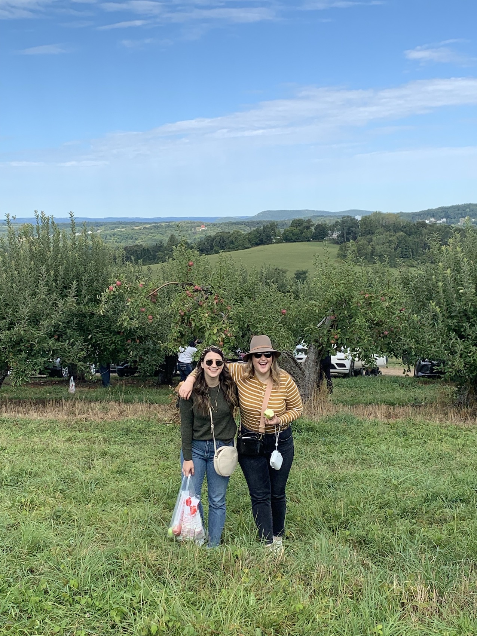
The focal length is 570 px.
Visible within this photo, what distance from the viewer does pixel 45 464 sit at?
757cm

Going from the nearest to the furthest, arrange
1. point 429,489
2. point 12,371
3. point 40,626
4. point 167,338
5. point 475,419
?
point 40,626, point 429,489, point 475,419, point 12,371, point 167,338

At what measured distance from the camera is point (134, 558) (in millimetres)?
4504

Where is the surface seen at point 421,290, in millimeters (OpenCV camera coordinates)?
(4438, -668, 13844)

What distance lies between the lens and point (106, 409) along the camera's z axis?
1341 centimetres

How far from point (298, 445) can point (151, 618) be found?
5636 millimetres

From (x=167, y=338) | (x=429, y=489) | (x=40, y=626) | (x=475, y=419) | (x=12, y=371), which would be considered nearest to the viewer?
(x=40, y=626)

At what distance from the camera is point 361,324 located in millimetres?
12766

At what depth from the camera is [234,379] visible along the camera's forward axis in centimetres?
498

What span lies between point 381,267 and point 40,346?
10.4 m

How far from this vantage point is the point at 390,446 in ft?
29.4

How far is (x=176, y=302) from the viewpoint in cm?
1083

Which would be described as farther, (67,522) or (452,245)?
(452,245)

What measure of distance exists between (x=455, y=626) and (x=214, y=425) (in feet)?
7.46

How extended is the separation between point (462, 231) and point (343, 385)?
24.6 feet

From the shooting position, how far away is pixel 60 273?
47.2 feet

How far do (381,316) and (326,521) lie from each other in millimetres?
7808

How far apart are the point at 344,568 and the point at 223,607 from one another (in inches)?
43.6

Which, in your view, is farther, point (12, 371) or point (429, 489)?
point (12, 371)

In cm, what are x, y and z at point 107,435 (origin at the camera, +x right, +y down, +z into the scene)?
(-234, 210, 1020)

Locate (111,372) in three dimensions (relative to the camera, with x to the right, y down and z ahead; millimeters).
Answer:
(-6556, 2833, 29438)

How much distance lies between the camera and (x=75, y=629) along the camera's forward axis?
3.70 m

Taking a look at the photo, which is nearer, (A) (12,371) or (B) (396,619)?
(B) (396,619)
